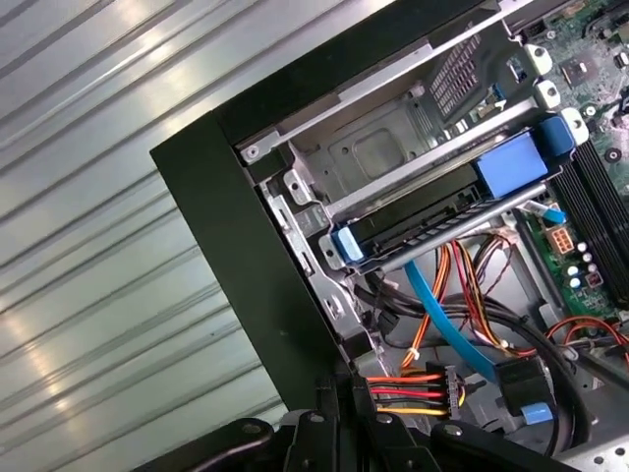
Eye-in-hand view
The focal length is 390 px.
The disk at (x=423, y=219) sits 7.4 in from the camera.
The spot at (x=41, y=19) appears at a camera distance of 14.2 in.
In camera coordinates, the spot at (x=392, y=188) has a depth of 7.5 in.
